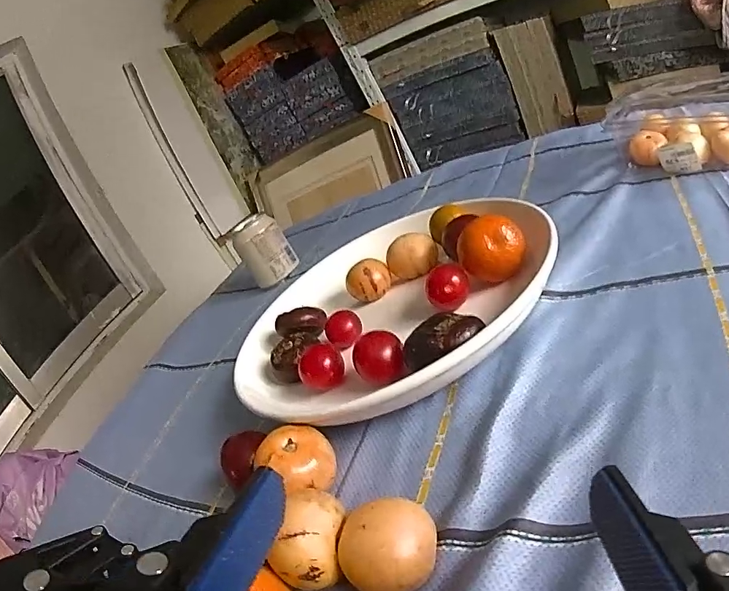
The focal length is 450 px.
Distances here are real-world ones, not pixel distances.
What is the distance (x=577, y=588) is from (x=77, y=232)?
5.438 feet

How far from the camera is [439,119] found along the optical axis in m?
1.362

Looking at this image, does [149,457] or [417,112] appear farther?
[417,112]

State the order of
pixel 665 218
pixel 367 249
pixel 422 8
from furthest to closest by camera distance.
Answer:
pixel 422 8
pixel 367 249
pixel 665 218

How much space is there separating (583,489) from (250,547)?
0.435 feet

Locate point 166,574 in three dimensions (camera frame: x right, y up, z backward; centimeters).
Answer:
(-4.1, -5.1, -6.8)

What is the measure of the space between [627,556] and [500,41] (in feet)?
4.550

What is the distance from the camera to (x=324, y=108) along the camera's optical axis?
5.087ft

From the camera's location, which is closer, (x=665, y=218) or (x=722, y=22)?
(x=665, y=218)

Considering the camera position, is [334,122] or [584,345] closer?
[584,345]

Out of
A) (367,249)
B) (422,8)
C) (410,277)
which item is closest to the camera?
(410,277)

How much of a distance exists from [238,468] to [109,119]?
62.09 inches

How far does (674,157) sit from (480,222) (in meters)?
0.211

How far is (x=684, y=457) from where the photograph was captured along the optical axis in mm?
136

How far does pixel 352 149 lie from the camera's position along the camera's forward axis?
4.712 ft

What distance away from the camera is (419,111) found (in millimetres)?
1371

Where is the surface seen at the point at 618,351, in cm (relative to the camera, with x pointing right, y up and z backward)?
(13.0, -2.6, -20.3)

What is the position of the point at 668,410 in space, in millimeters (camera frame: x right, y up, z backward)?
(131, -48, -158)

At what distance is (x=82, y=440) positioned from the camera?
3.591ft

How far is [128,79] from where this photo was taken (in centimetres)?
138.2

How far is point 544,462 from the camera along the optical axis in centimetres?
17.3

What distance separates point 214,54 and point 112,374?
4.311ft

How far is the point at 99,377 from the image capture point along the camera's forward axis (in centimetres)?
119.4
